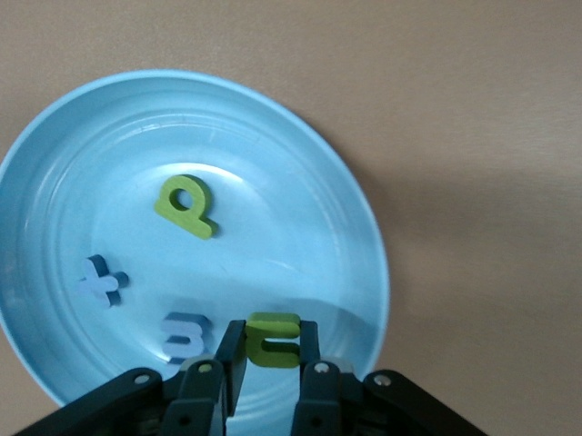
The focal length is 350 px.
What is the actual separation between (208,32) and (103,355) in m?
0.19

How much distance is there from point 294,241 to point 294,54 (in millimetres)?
88

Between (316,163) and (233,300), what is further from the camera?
(233,300)

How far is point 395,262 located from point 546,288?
7.4cm

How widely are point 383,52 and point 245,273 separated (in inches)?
4.95

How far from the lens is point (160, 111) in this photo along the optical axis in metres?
0.17

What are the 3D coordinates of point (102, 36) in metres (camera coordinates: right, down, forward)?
(-0.094, -0.091, 0.171)

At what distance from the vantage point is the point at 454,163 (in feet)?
0.54

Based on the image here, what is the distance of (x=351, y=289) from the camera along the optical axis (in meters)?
0.17

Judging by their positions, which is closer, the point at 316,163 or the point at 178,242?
the point at 316,163

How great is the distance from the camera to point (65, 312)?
0.655 feet

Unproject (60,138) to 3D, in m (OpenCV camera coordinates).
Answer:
(-0.112, -0.040, 0.168)

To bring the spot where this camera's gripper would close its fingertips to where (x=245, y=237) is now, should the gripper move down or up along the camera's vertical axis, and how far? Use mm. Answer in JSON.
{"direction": "up", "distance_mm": 54}

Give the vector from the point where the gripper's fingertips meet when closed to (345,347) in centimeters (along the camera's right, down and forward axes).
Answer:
(3.6, 0.0, 1.1)

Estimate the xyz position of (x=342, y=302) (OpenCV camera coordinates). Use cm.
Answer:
(2.4, 4.0, 17.6)

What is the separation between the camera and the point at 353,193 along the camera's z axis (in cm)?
14.6

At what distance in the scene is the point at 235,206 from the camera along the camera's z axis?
0.18 m

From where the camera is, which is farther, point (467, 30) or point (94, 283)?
point (94, 283)

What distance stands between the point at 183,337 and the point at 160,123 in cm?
11.5

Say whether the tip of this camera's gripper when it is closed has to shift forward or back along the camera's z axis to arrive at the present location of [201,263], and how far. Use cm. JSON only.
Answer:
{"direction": "forward", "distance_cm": 2.2}

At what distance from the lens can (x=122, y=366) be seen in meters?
0.20

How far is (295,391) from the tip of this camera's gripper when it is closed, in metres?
0.04

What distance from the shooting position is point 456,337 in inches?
7.19

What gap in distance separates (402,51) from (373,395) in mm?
141

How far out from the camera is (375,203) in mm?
173
